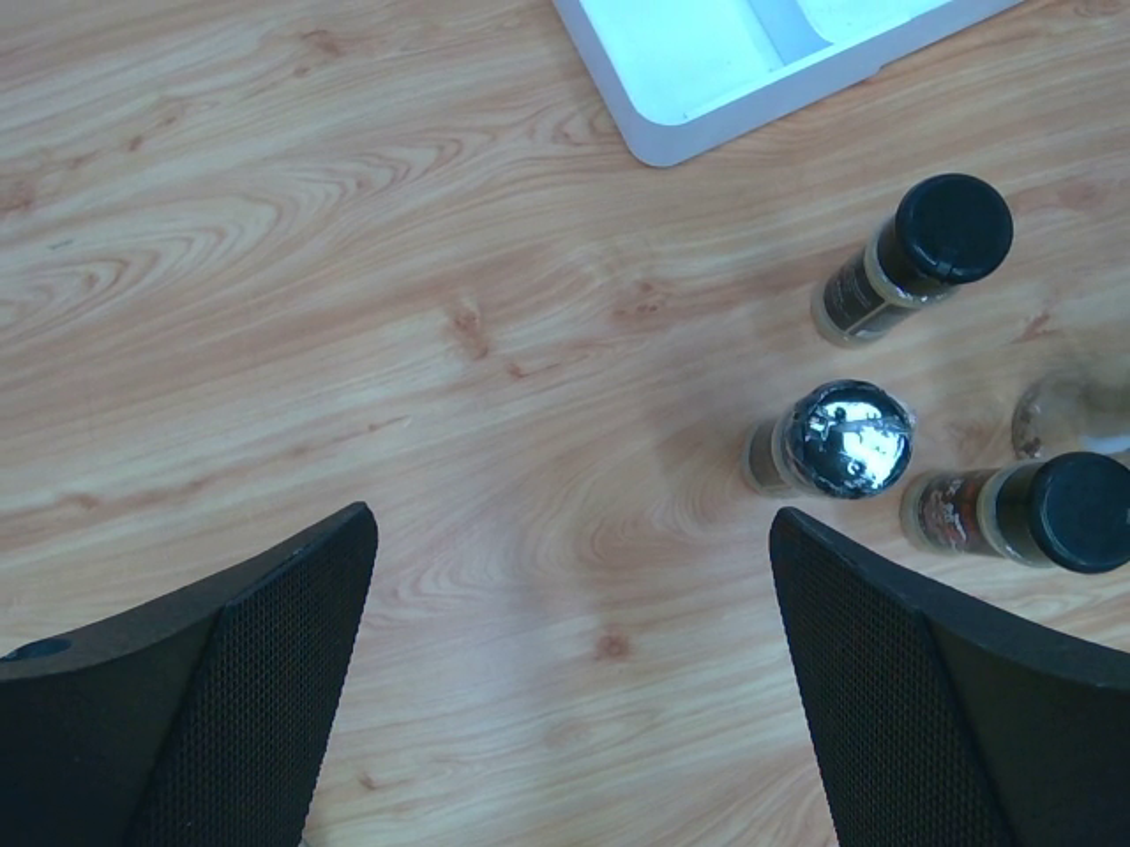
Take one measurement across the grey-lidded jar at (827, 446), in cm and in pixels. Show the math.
Real size ~ 3.8 cm
Opposite edges: (826, 496), (829, 383)
Size in the image = sqrt((829 - 826)**2 + (496 - 383)**2) = 113 px
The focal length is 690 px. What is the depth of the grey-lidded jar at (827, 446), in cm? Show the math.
Depth = focal length * real size / size in the image = 690 * 3.8 / 113 = 23.2 cm
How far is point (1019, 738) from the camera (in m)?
0.065
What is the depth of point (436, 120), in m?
0.362
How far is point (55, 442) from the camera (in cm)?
34.5
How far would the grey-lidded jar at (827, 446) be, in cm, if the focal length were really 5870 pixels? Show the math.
Depth = focal length * real size / size in the image = 5870 * 3.8 / 113 = 197.4 cm
